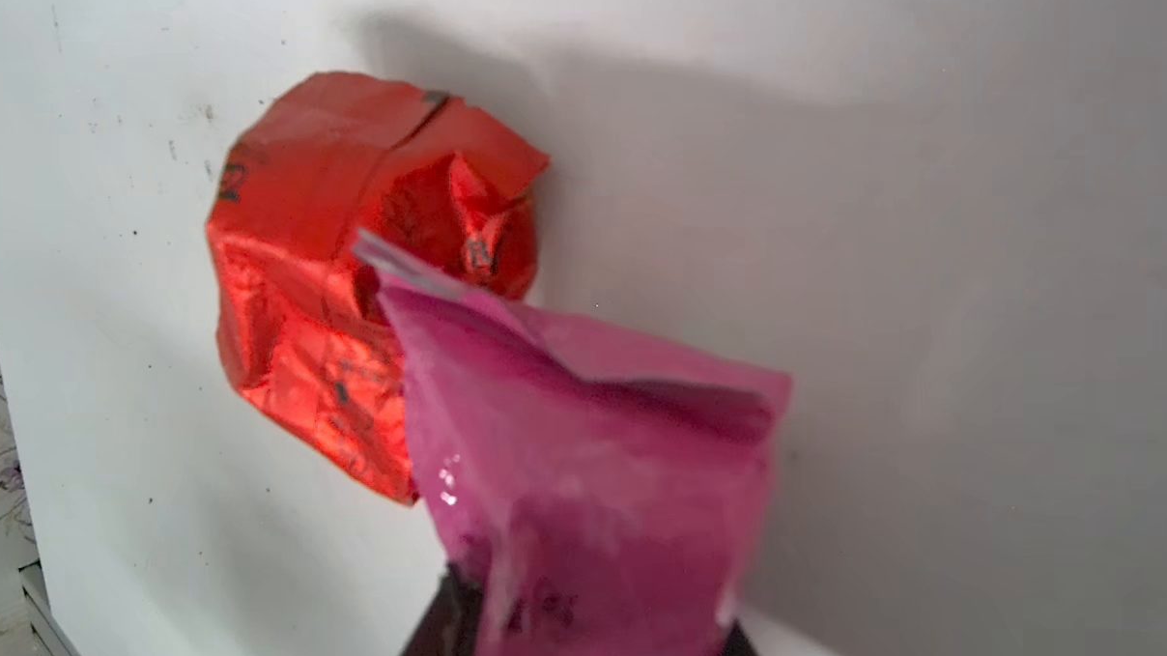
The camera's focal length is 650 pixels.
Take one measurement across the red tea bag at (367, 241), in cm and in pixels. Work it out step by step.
Real size ≈ 6.1 cm
Edges: (272, 419), (447, 93)
Apparent size = sqrt((447 - 272)^2 + (419 - 93)^2) = 370 px
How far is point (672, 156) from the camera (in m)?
0.089
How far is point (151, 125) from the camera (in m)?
0.181
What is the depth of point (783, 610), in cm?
9.3
